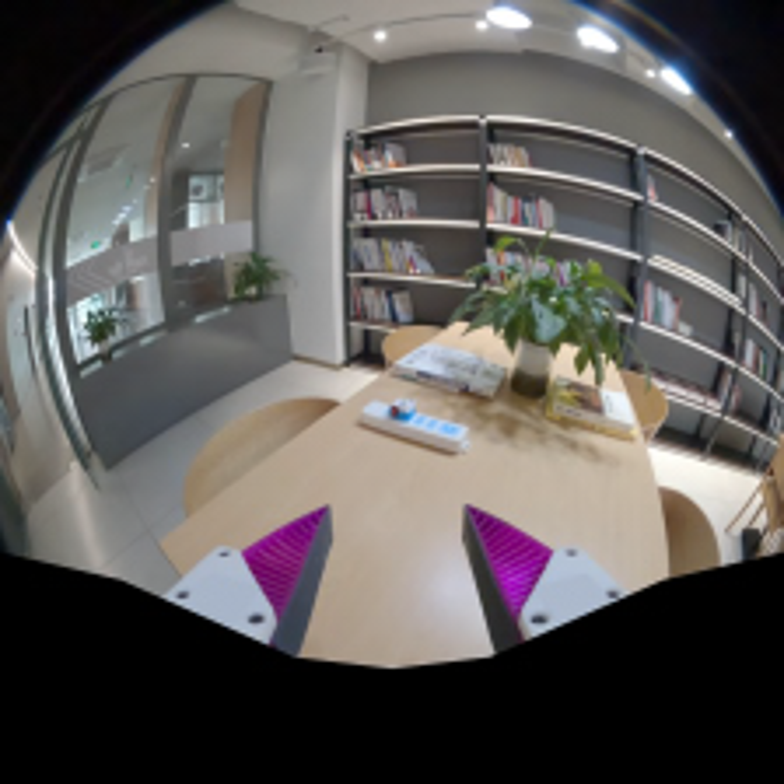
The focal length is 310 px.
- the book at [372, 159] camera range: 1847 mm.
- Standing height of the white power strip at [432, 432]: 33 mm.
